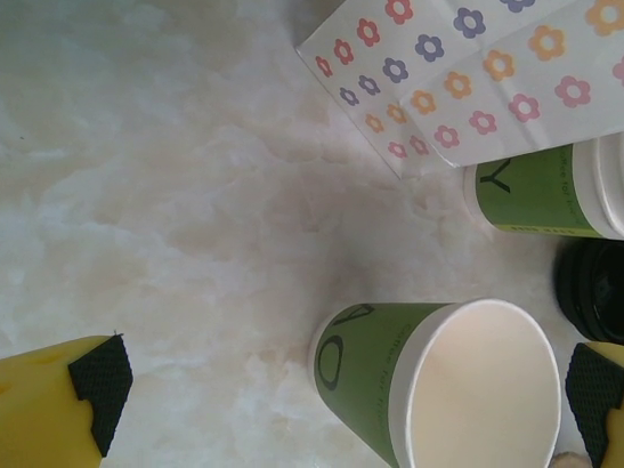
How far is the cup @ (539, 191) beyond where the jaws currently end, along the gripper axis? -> 7.1 in
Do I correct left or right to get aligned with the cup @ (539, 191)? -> right
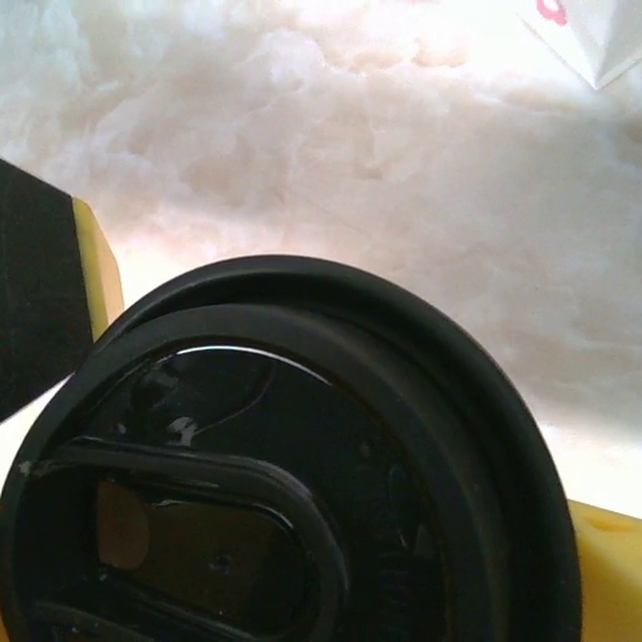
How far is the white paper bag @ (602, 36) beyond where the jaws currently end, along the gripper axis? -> 3.7 in
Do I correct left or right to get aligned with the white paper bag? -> right
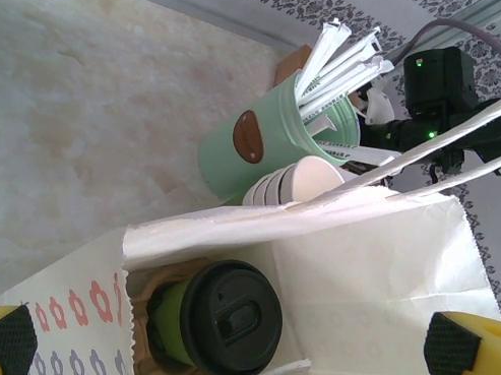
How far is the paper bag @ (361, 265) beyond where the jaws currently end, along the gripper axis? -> 6.3 in
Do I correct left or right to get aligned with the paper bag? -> right
